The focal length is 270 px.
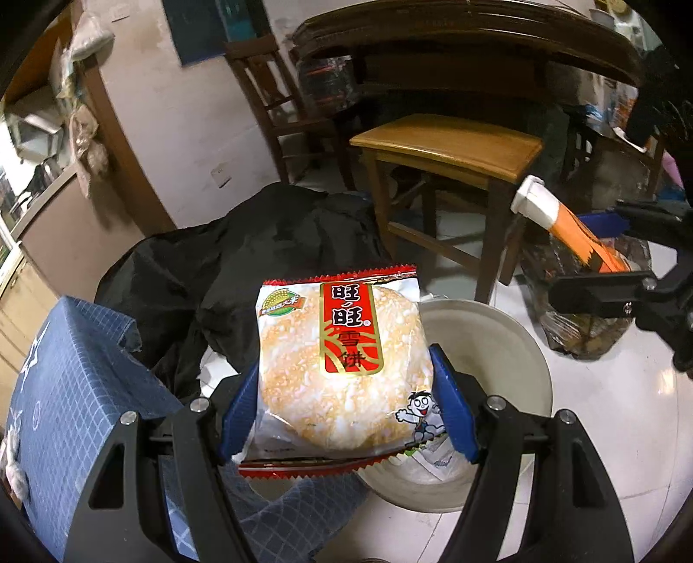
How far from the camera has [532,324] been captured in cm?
59.8

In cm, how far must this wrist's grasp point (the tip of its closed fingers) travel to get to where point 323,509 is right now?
12.4

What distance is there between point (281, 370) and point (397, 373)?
0.143 ft

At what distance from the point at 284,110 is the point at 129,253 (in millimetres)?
1084

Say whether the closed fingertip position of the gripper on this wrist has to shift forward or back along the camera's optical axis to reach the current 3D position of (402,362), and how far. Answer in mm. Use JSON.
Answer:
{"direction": "back", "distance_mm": 35}

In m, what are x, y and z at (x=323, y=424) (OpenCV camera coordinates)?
(-0.009, 0.048, 0.083)

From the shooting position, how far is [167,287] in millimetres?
672

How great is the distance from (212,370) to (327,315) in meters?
0.781

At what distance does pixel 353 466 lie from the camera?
3.20 inches

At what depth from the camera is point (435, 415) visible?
0.086 m

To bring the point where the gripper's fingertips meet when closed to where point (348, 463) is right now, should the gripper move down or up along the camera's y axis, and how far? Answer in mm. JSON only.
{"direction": "down", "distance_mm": 30}

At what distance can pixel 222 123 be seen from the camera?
0.940 metres

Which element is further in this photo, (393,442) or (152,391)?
(152,391)

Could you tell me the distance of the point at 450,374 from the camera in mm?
88

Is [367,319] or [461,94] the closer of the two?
[367,319]

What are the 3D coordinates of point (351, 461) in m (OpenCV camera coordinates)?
(0.001, 0.064, 0.081)

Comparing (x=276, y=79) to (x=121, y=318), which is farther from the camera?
(x=276, y=79)

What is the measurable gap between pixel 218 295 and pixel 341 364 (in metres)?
0.652

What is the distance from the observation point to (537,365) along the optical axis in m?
0.238

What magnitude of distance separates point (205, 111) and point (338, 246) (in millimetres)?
871

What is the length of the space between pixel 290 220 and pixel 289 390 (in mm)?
847

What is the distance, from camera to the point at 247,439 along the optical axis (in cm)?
8.2

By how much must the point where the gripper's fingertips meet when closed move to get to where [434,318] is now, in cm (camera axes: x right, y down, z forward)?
(11.2, 0.9, 20.5)

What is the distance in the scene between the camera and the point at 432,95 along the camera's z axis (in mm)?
535

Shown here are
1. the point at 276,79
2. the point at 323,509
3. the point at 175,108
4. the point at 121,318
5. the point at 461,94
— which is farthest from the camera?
the point at 276,79

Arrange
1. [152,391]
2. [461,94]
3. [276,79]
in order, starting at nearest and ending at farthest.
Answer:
[152,391]
[461,94]
[276,79]

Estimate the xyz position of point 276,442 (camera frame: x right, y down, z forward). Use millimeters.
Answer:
(-26, 56, 81)
